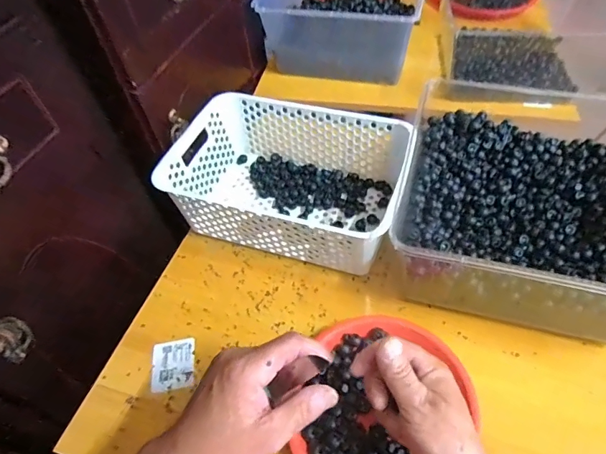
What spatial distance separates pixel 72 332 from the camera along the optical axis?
65.6cm

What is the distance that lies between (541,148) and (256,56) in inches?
21.66

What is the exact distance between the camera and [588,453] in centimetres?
40.8

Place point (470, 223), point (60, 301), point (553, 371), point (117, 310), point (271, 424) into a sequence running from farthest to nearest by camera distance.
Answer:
1. point (117, 310)
2. point (60, 301)
3. point (470, 223)
4. point (553, 371)
5. point (271, 424)

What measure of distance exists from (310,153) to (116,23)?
0.306 m

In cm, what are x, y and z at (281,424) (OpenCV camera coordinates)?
(-1.5, 14.4, 30.7)

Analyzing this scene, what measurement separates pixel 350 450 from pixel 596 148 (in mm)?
496

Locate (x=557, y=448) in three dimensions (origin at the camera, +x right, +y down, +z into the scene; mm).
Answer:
(261, 227, 417)

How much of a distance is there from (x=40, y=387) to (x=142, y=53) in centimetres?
48.8

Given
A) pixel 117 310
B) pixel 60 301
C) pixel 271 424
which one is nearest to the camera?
pixel 271 424

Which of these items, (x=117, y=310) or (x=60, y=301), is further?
(x=117, y=310)

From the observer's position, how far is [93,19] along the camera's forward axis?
0.499 meters

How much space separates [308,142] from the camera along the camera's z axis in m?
0.649

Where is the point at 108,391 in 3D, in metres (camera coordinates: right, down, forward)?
(-0.223, 0.190, 0.500)

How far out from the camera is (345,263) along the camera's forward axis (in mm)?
533

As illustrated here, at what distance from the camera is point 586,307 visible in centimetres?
41.9

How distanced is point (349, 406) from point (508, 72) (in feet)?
2.236

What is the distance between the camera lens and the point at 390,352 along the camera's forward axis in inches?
12.76

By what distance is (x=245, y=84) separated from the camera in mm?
822

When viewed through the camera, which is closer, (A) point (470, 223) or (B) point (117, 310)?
(A) point (470, 223)

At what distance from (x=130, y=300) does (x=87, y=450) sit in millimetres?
287

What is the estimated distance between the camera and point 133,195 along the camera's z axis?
0.682 m

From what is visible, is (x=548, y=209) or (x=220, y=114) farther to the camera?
(x=220, y=114)
